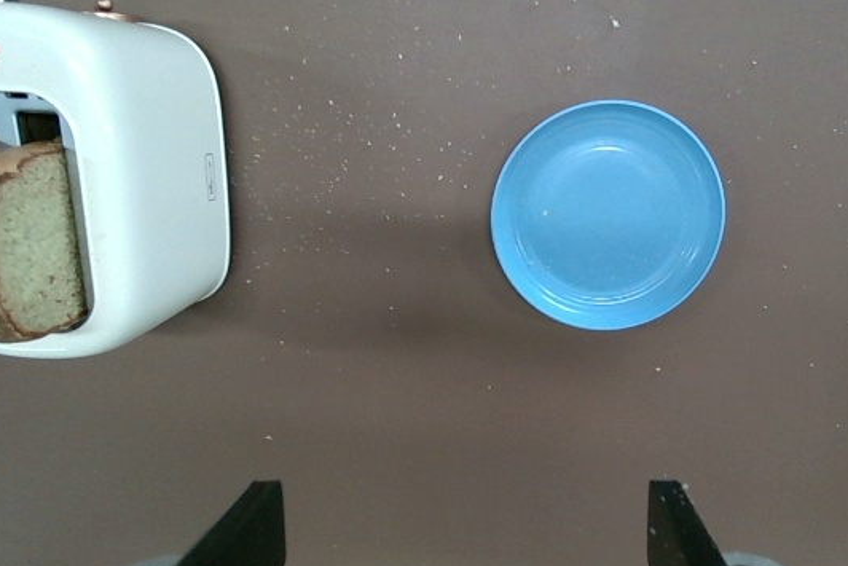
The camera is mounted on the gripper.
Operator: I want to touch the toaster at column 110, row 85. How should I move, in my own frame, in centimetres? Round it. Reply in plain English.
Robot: Looks like 23 cm left, 15 cm up and 22 cm forward.
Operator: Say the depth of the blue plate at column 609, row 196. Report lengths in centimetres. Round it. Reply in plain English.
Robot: The depth is 53 cm.
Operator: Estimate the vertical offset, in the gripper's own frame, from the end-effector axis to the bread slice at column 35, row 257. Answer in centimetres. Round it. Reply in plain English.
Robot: For the arm to point straight at the bread slice at column 35, row 257, its up/down shift in gripper coordinates is 5 cm up.
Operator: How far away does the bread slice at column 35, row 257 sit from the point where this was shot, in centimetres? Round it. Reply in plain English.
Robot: Around 35 cm.
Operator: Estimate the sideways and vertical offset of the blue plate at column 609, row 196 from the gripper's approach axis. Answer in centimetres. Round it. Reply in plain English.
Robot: The sideways and vertical offset from the gripper's axis to the blue plate at column 609, row 196 is 10 cm right and 8 cm up.
